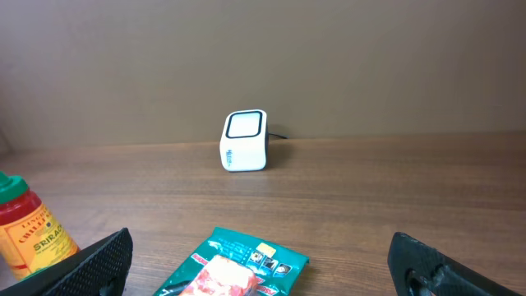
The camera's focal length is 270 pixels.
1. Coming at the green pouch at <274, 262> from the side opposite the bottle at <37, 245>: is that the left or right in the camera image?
right
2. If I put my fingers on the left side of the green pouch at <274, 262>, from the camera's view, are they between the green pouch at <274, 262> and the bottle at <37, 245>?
yes
